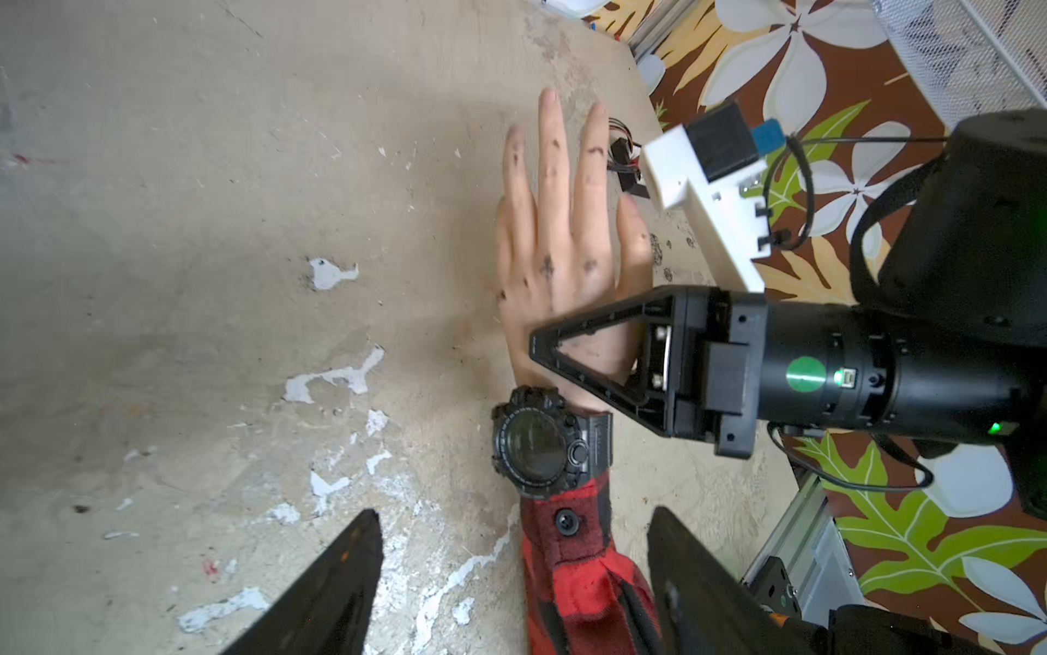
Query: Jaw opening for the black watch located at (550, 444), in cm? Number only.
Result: 6.7
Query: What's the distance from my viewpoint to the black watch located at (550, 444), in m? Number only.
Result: 0.201
